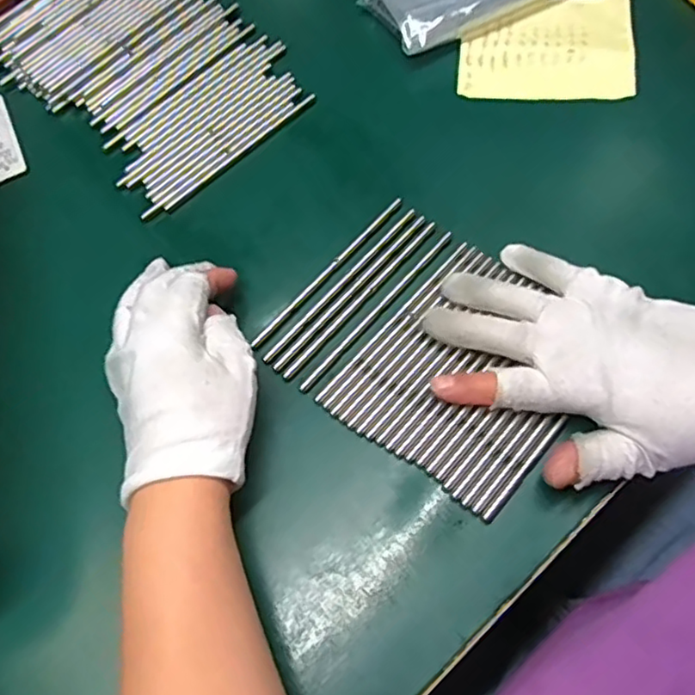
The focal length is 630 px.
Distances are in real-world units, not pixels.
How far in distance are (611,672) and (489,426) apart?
0.13 metres

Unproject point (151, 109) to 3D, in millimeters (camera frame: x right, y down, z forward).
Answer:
(-143, -174, 458)

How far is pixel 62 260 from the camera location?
0.41 m

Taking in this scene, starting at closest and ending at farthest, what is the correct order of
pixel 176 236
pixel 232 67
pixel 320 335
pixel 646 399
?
pixel 646 399 → pixel 320 335 → pixel 176 236 → pixel 232 67

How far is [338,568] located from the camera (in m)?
0.32

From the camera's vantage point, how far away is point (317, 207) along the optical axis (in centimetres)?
41.8

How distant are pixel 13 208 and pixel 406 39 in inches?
11.71

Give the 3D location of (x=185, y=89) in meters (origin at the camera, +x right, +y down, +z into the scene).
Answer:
(-0.120, -0.191, 0.465)

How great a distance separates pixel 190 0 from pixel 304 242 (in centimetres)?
24.4

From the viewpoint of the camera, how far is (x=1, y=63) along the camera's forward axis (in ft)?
1.59

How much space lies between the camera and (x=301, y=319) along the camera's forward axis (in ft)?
1.25

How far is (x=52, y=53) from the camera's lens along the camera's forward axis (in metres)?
0.47

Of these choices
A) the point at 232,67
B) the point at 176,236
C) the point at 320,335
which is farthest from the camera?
the point at 232,67

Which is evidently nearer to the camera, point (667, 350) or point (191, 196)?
point (667, 350)

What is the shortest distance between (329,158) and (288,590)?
0.28m

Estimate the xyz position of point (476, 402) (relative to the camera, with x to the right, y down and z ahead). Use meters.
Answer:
(0.069, 0.030, 0.336)

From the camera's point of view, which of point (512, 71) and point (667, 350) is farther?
point (512, 71)

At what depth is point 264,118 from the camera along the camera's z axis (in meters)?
0.45

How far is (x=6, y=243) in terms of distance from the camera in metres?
0.42

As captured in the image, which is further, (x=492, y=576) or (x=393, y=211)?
(x=393, y=211)

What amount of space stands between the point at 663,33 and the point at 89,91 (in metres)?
0.42

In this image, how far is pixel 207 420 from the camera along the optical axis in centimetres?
29.9

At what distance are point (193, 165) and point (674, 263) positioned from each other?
0.41 metres
